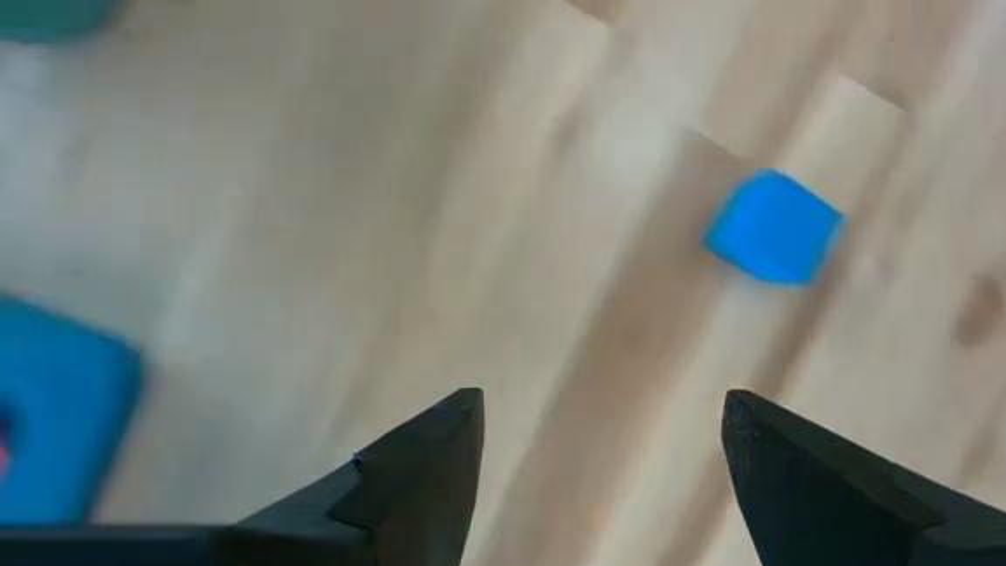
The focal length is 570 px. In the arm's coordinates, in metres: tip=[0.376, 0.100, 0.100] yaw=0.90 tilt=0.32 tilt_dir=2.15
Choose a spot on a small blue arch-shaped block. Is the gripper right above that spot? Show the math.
Small blue arch-shaped block: at (774, 229)
Where the gripper would land: (561, 357)
Error right in the picture ≈ 0.072 m
Error up in the picture ≈ 0.046 m
Picture right, in the arm's axes = (cos(yaw), sin(yaw)) = (cos(0.90), sin(0.90)) = (0.622, 0.783)
Picture up, in the arm's axes = (-sin(yaw), cos(yaw)) = (-0.783, 0.622)
Move = error right * picture right + error up * picture up = 0.072 * (0.622, 0.783) + 0.046 * (-0.783, 0.622) = (0.009, 0.085) m
Goal = tip + move = (0.376, 0.100) + (0.009, 0.085) = (0.385, 0.185) m
Distance to move = sqrt(0.009^2 + 0.085^2) = 0.085 m
Lined up (within 0.02 m)? 0.085 >= 0.02, so no
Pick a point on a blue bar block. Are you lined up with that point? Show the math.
Blue bar block: at (72, 372)
Where the gripper would land: (561, 357)
Error right in the picture ≈ -0.172 m
Error up in the picture ≈ -0.002 m
Picture right, in the arm's axes = (cos(yaw), sin(yaw)) = (cos(0.90), sin(0.90)) = (0.622, 0.783)
Picture up, in the arm's axes = (-sin(yaw), cos(yaw)) = (-0.783, 0.622)
Move = error right * picture right + error up * picture up = -0.172 * (0.622, 0.783) + (-0.002) * (-0.783, 0.622) = (-0.105, -0.136) m
Goal = tip + move = (0.376, 0.100) + (-0.105, -0.136) = (0.271, -0.036) m
Distance to move = sqrt((-0.105)^2 + (-0.136)^2) = 0.172 m
Lined up (within 0.02 m)? 0.172 >= 0.02, so no
